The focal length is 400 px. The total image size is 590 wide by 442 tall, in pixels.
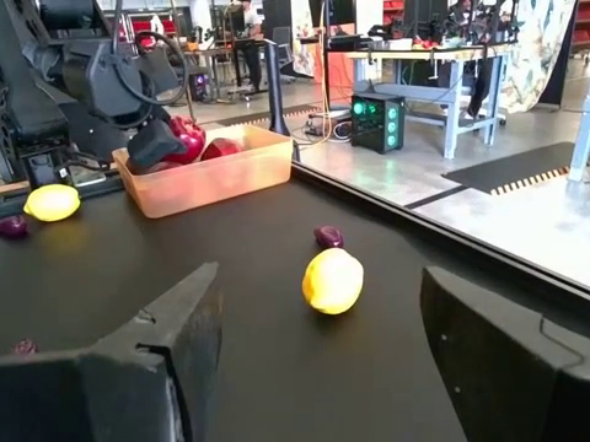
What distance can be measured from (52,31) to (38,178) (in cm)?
28.9

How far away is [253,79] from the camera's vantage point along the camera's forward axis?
5.131m

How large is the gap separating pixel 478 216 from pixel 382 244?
223.0 centimetres

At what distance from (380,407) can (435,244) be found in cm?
22.7

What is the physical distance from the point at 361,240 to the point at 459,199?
243.7 centimetres

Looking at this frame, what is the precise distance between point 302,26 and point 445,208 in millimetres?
3008

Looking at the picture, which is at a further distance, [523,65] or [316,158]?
[523,65]

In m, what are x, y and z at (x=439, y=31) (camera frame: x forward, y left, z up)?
(3.334, -1.221, 1.605)

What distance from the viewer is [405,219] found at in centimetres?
47.8

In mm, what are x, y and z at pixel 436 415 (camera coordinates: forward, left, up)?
(250, -90, -123)

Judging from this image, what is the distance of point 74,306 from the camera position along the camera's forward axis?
38.7cm

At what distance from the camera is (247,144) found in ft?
2.549

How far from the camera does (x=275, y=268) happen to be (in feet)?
1.386

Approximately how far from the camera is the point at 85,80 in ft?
1.323

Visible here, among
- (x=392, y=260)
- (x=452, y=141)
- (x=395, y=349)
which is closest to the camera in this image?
(x=395, y=349)

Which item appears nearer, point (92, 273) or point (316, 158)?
point (92, 273)

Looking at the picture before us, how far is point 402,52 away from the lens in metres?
3.276

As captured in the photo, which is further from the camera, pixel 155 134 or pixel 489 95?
pixel 489 95

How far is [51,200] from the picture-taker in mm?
578

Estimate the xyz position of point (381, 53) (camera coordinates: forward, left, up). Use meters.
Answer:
(3.408, -0.747, 1.446)

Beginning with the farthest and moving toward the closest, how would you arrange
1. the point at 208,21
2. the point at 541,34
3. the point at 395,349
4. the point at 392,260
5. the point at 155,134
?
the point at 208,21 > the point at 541,34 > the point at 155,134 > the point at 392,260 > the point at 395,349

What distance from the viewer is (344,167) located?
339.7cm

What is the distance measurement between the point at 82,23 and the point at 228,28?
499.8 cm
